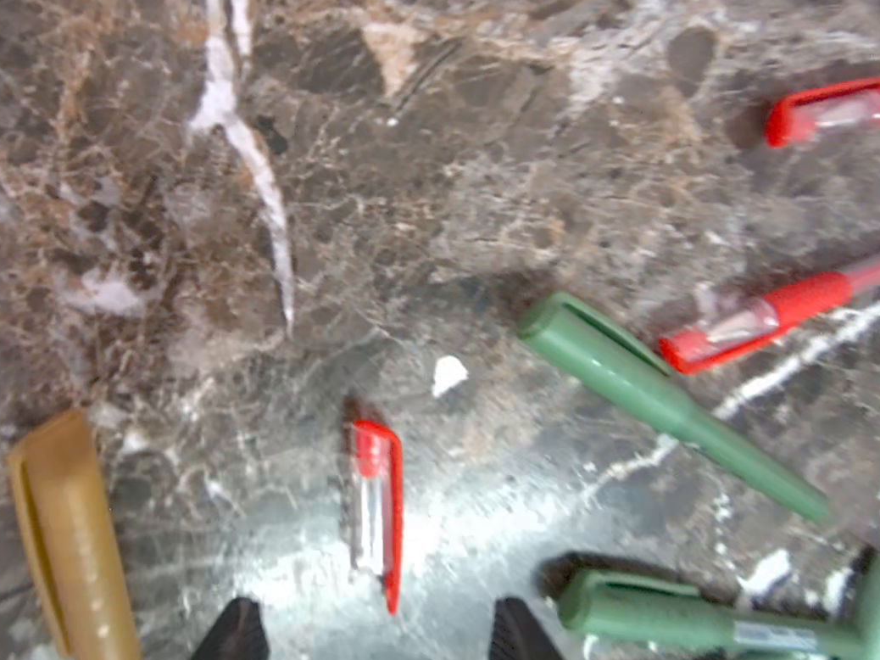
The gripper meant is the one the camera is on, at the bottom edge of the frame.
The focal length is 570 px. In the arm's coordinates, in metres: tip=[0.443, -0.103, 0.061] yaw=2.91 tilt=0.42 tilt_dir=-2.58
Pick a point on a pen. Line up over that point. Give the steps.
Pen: pixel (730, 335)
Going straight down, the gripper lands at: (305, 488)
Offset right in the image ~ 0.125 m
Offset up in the image ~ 0.029 m
Image right, in the arm's axes = (cos(yaw), sin(yaw)) = (cos(2.91), sin(2.91)) = (-0.973, 0.230)
Image up, in the arm's axes = (-sin(yaw), cos(yaw)) = (-0.230, -0.973)
Move = offset right * image right + offset up * image up = 0.125 * (-0.973, 0.230) + 0.029 * (-0.230, -0.973) = (-0.128, 0.001) m
Goal = tip + move = (0.443, -0.103) + (-0.128, 0.001) = (0.315, -0.102) m
Distance to move = sqrt((-0.128)**2 + 0.001**2) = 0.128 m
Lined up before the move (within 0.02 m)? 0.128 >= 0.02, so no
